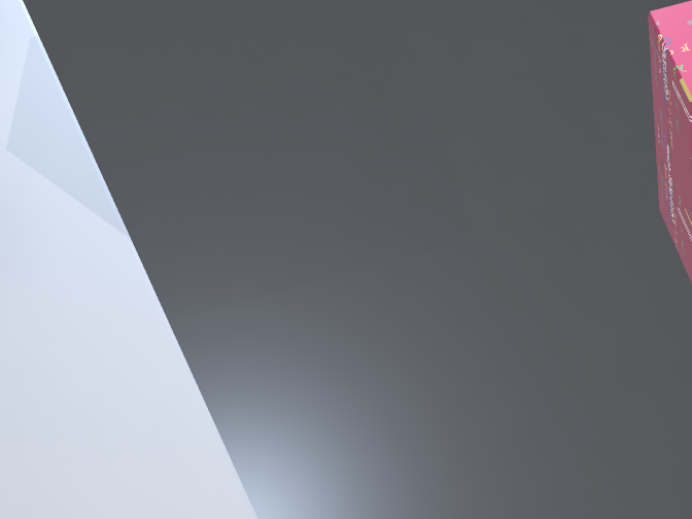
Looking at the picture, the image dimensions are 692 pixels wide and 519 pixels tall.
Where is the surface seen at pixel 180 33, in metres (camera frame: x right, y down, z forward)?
(-0.193, -0.264, 1.866)

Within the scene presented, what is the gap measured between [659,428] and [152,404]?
1.098 m

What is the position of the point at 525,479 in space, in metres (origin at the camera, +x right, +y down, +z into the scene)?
(0.187, 0.229, 1.660)

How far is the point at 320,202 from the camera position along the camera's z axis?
1.784 m

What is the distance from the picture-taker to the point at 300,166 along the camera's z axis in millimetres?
1802

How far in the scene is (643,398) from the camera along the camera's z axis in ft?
5.633

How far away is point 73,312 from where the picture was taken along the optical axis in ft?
2.330

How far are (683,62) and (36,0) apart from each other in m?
1.517

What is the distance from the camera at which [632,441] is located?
5.553ft

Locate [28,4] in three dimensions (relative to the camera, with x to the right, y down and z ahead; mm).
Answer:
(-370, -297, 1861)

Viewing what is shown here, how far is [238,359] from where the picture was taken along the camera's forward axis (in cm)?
168.6

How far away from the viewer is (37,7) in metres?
1.861

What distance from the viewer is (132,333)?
0.709 m

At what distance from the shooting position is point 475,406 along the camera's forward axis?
1691 mm

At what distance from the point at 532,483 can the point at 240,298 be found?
36.8 centimetres
